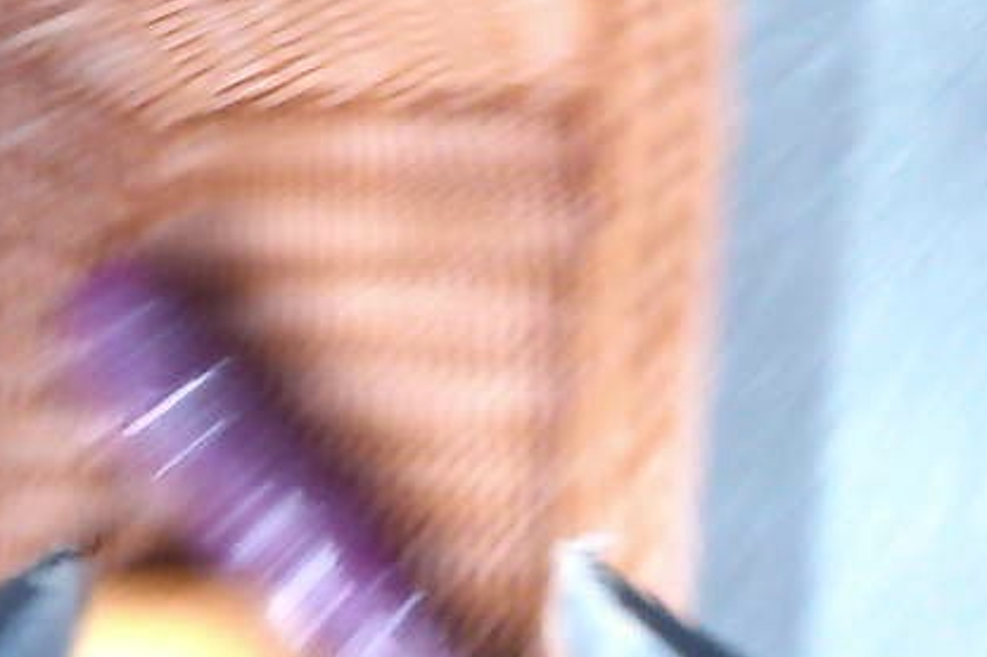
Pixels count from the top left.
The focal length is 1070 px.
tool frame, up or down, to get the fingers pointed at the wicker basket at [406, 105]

up

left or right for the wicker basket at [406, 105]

right

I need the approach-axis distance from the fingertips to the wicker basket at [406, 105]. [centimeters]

17.7 centimeters

